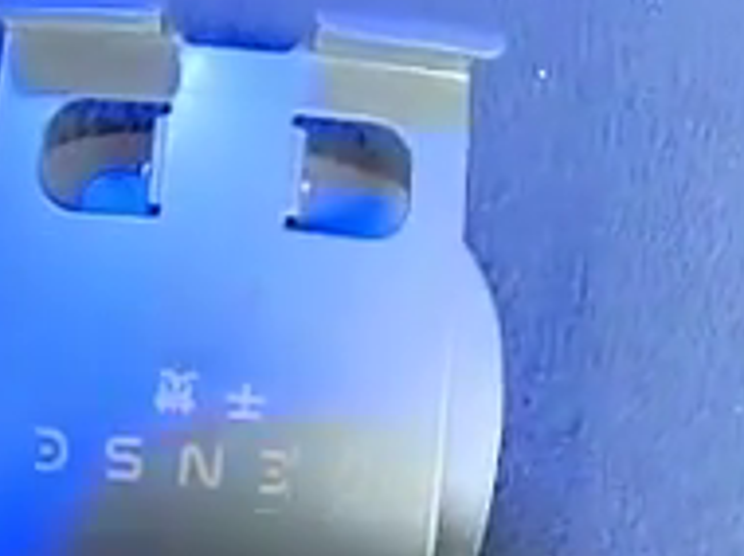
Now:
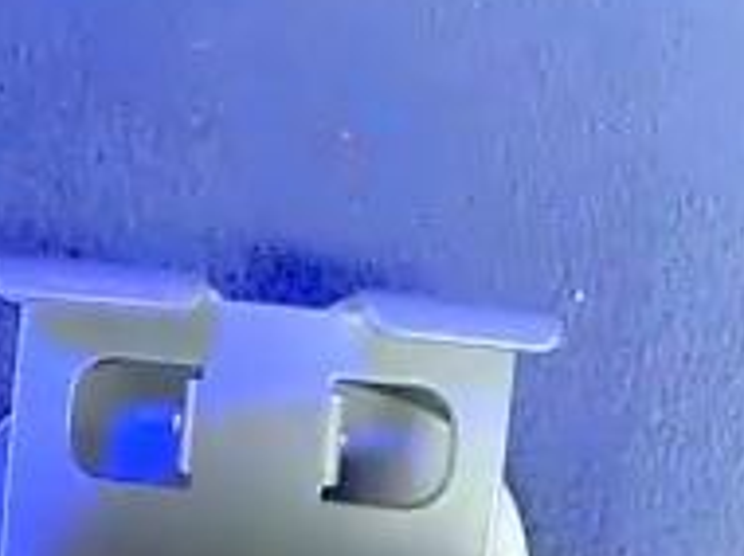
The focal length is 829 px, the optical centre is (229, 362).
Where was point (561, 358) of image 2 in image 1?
[523, 129]
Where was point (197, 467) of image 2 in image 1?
[165, 198]
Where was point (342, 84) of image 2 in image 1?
out of view
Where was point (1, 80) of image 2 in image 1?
out of view
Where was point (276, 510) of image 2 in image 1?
[240, 235]
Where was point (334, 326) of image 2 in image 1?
[294, 64]
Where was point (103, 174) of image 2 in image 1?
out of view
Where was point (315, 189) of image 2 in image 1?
out of view
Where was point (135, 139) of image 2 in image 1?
out of view
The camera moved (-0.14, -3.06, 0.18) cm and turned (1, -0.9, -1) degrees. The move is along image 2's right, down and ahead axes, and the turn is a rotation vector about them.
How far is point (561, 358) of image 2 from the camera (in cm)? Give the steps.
Match in image 1: (523, 129)
Lens distortion: too large to triangulate
Depth ≈ 11.2 cm
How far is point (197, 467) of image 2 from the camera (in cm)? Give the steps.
Match in image 1: (165, 198)
Lens distortion: small
With the camera's turn undone = (165, 198) rotated by (-1, 0.9, 1) degrees = (181, 212)
Shift in y = 212 - 467 = -255 px
Pixels from centre = 212 - 362 = -150 px
Depth = (focal length × move down - pixels from centre × move ahead) / shift = (829 × (-3.06) - (-150) × 0.18) / (-255) = (-2536.74 - (-27)) / (-255) = -2509.74 / (-255) = 9.8 cm
